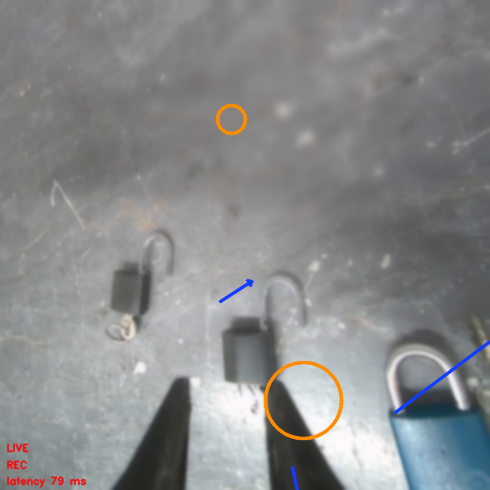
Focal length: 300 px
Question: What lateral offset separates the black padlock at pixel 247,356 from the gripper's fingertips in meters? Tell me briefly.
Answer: It comes to 0.013 m to the right.

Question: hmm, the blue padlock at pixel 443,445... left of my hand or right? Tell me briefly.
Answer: It's right for the blue padlock at pixel 443,445.

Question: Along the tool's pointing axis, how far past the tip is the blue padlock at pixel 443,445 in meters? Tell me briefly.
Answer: Still 0.013 m.

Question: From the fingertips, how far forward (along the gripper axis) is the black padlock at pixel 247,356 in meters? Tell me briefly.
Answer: The black padlock at pixel 247,356 is 0.064 m ahead.

